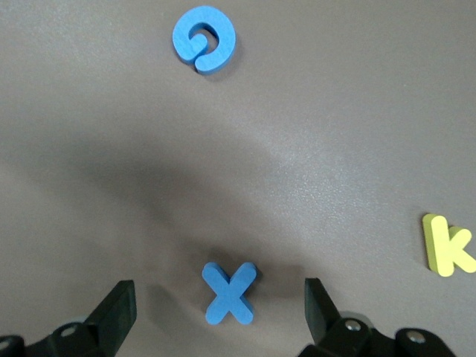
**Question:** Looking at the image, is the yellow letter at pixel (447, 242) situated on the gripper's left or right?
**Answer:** right

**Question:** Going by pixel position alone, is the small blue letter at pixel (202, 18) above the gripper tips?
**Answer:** Yes

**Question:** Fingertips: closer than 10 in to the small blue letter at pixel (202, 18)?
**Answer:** Yes

